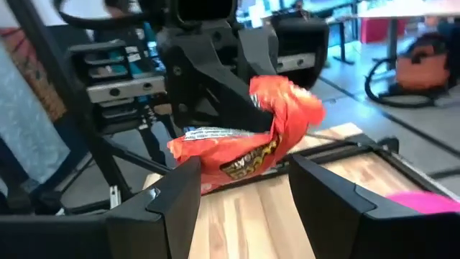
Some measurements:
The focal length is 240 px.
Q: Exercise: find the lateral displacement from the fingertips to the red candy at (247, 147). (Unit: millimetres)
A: 2 mm to the left
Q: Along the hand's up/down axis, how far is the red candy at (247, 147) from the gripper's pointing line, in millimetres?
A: 11 mm up
